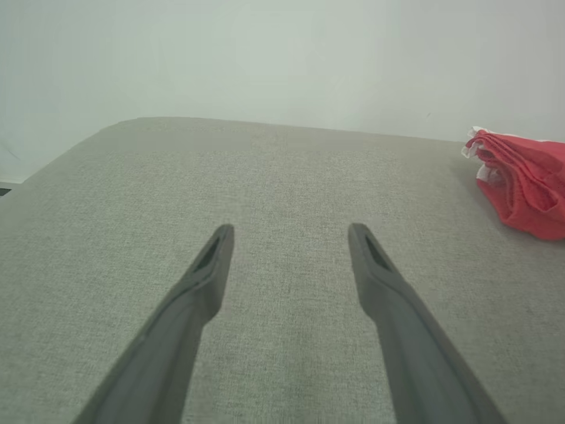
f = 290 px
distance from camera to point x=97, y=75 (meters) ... 0.609
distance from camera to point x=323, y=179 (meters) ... 0.311
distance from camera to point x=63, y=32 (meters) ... 0.565
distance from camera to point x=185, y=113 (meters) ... 0.643
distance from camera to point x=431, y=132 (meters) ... 0.618
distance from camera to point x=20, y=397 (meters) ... 0.152
